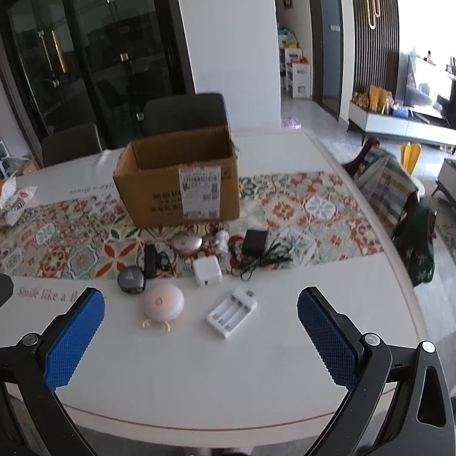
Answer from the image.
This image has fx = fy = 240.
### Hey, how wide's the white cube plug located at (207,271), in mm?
Somewhere near 46 millimetres.

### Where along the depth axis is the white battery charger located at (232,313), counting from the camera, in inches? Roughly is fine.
Maybe 14 inches.

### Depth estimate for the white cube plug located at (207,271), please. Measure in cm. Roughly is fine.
39 centimetres, roughly.

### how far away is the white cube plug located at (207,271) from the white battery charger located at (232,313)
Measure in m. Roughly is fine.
I'd say 0.08 metres.

